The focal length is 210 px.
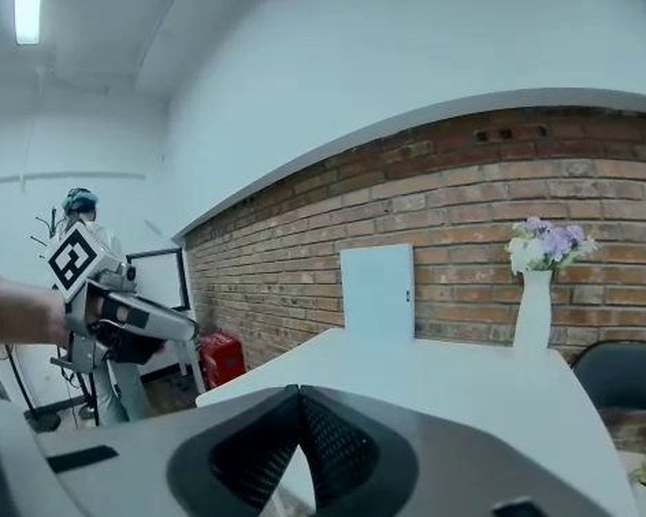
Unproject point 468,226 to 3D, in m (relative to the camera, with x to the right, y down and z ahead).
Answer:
(0.442, -0.107, 0.577)

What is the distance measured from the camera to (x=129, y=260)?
1154 mm

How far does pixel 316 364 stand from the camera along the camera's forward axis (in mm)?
554

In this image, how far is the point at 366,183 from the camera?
772 mm

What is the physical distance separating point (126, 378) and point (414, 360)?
1.474m

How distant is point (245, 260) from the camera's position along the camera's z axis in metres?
1.257

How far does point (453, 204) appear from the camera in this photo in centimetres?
60.1

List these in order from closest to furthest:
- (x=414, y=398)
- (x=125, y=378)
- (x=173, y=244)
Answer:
(x=414, y=398)
(x=125, y=378)
(x=173, y=244)

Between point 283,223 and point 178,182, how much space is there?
1332 millimetres

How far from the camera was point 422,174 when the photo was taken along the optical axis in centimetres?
65.2

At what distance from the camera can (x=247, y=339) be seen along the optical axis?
1318 millimetres

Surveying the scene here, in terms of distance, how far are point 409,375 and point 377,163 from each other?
0.697m

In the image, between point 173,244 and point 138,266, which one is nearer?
point 138,266

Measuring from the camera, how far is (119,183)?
1.515m

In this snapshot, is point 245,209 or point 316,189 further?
point 245,209

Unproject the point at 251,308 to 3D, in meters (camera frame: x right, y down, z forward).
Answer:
(-0.461, 0.316, 1.250)

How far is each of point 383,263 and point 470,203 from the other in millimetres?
328

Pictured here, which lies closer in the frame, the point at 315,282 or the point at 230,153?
the point at 315,282

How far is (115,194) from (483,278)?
9.180 ft

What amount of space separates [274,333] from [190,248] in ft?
4.526

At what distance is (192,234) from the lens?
1807 millimetres

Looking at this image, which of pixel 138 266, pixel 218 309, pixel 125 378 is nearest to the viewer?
pixel 125 378

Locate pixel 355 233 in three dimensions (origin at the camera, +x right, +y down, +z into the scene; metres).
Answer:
(0.124, -0.099, 0.808)
